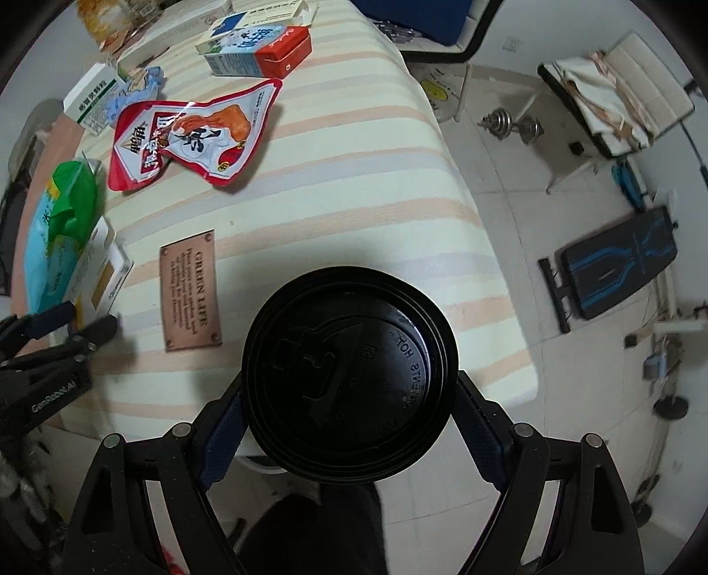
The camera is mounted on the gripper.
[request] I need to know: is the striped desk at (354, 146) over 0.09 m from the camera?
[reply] yes
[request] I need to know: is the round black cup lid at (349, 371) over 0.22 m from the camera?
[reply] no
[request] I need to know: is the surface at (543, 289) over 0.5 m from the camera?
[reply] yes
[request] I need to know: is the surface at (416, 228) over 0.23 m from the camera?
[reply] no
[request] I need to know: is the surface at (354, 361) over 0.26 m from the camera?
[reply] no
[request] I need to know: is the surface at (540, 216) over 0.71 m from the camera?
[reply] yes
